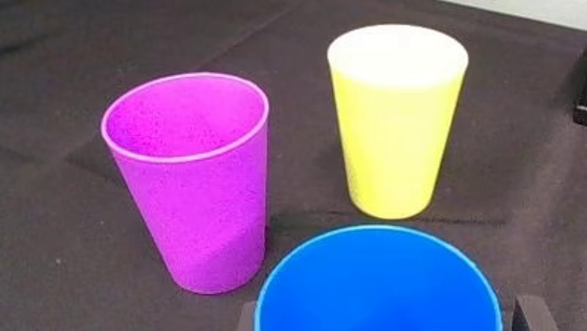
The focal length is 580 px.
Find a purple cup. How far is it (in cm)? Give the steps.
Pixel: (185, 135)
Edge pixels: (165, 76), (258, 268)
Apparent size = √((258 - 165)² + (268 - 76)²) = 213 px
Actual size ≈ 9.2 cm
Distance = focal length · actual size / apparent size = 580 · 9.2 / 213 = 25.1 cm
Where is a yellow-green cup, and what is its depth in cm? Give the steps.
Pixel: (401, 95)
Edge pixels: (338, 121), (450, 121)
Apparent size = 450 - 338 = 112 px
Actual size ≈ 5.1 cm
Distance = focal length · actual size / apparent size = 580 · 5.1 / 112 = 26.4 cm
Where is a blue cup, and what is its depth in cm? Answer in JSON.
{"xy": [378, 319], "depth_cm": 19.4}
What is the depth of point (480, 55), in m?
0.444
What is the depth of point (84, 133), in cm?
35.9
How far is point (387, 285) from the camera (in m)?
0.186
